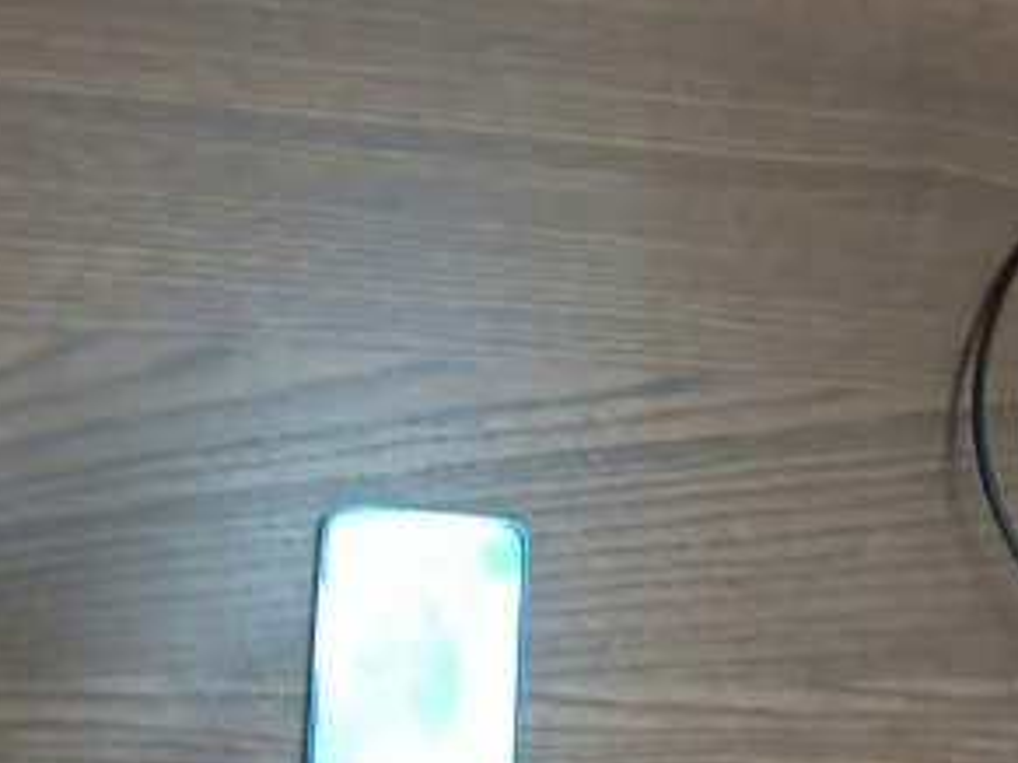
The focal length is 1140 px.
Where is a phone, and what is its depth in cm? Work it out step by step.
Position in the image: (425, 572)
Edges: (308, 737), (514, 746)
Apparent span = √((514 − 308)² + (746 − 737)²) = 206 px
Real span ≈ 7.4 cm
Depth = focal length × real span ÷ apparent span = 1140 × 7.4 ÷ 206 = 41.0 cm
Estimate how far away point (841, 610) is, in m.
0.456
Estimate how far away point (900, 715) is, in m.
0.456
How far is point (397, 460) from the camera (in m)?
0.422
